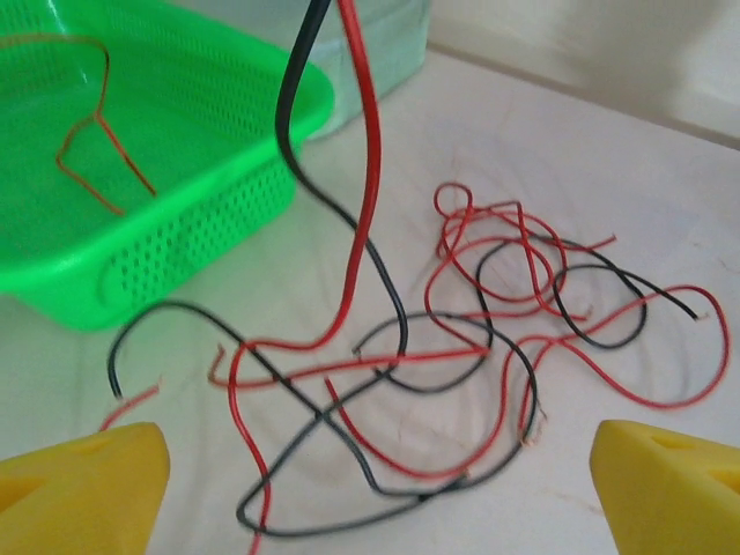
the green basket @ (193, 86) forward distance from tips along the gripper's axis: 378 millimeters
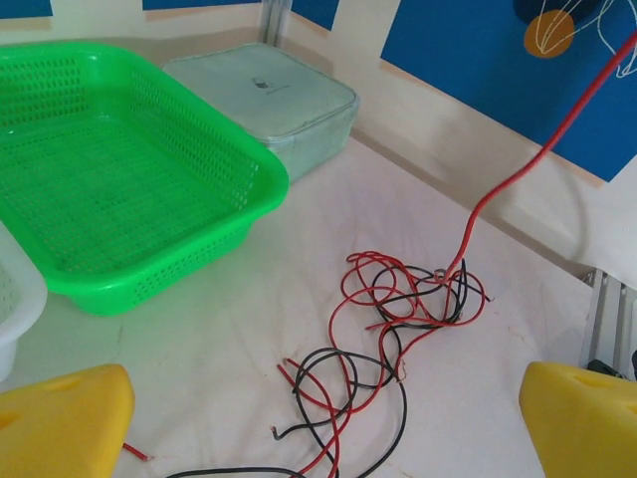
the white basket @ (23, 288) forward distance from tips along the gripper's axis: 145 millimeters
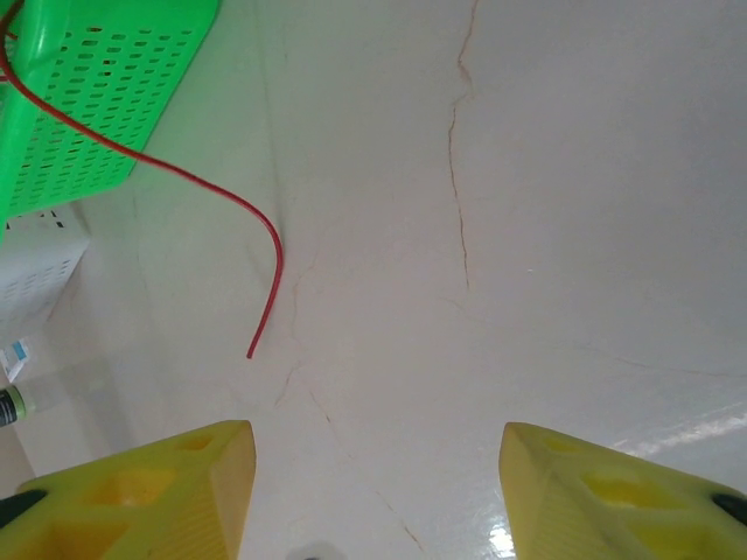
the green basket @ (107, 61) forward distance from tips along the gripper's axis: 162 millimeters
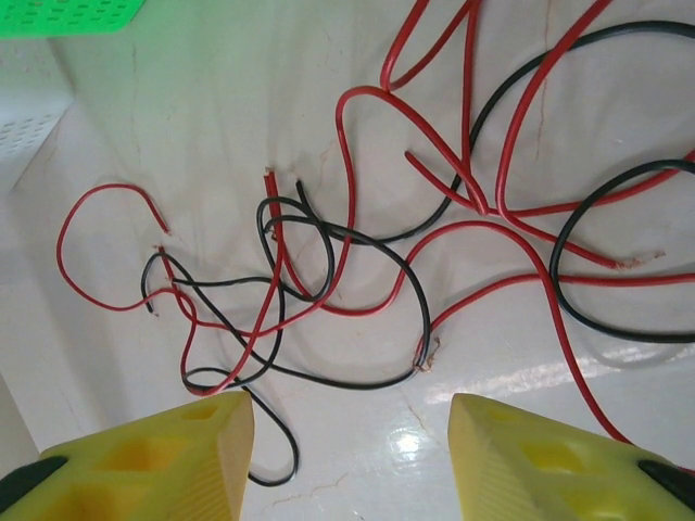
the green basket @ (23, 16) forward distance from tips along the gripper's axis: 169 millimeters
